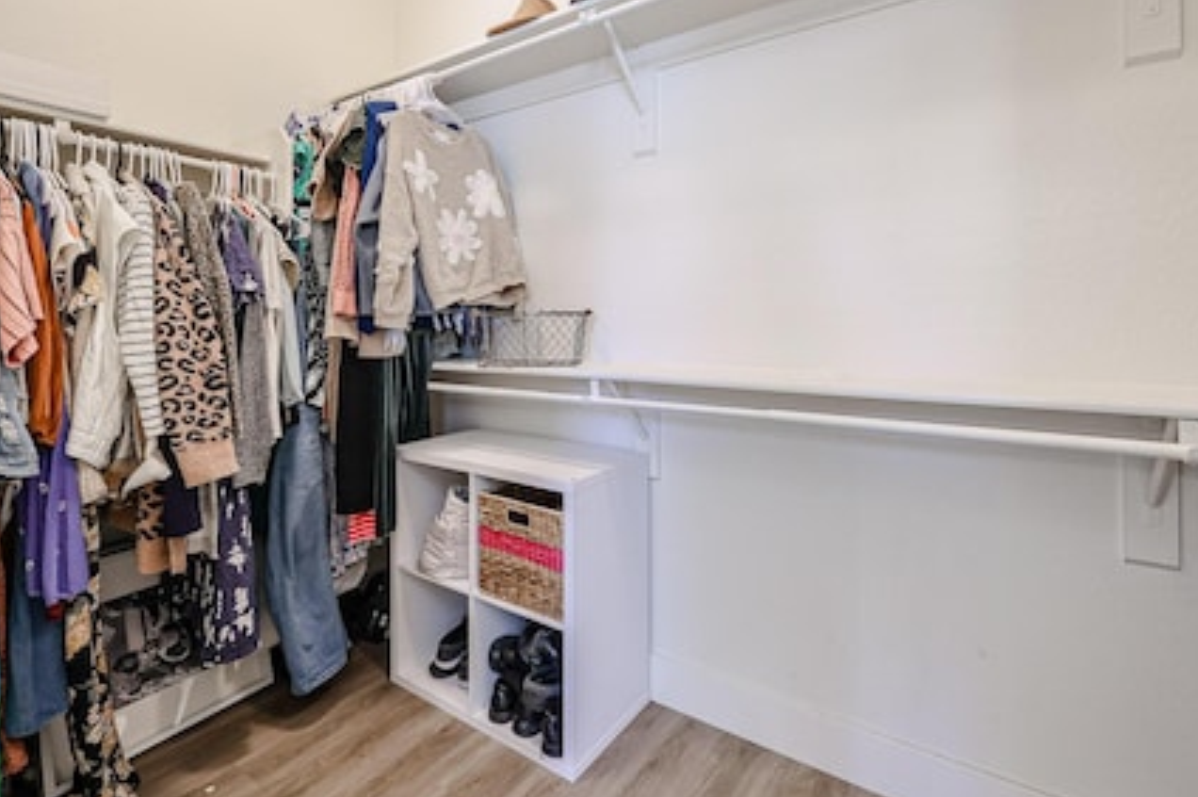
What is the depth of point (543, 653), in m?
1.606
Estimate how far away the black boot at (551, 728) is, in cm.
149.2
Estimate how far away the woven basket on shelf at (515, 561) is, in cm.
155.8
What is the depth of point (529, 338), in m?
1.874
